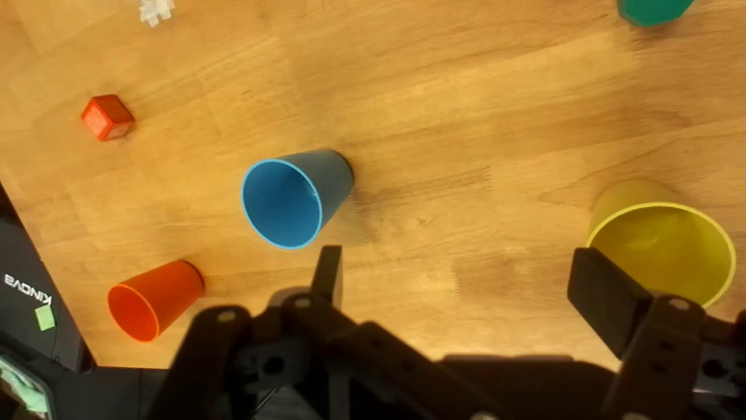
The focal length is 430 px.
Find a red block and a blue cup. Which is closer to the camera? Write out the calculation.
Red block: pixel (107, 117), depth ≈ 46.4 cm
Blue cup: pixel (296, 190), depth ≈ 41.3 cm
Depths: 41.3 < 46.4
Answer: blue cup
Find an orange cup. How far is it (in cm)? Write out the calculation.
Pixel: (151, 298)
Edges: (137, 276), (177, 318)
Span in pixels = √((177 − 137)² + (318 − 276)²) = 58 px
Actual span ≈ 6.5 cm
Distance from the camera = focal length × actual span ÷ span in pixels = 430 × 6.5 ÷ 58 = 48.2 cm
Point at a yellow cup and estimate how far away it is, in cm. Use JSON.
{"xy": [661, 240], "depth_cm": 32.2}
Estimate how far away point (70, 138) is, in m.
0.542
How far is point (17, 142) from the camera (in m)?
0.587
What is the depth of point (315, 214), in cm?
39.9
